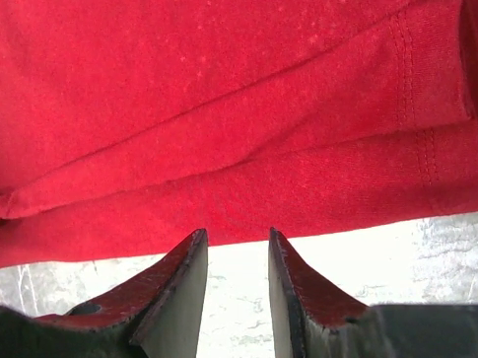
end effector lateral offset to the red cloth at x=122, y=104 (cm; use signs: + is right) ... -8.4
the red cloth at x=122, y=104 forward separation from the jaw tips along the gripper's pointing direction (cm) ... 13.5
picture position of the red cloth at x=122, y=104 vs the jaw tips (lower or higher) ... higher
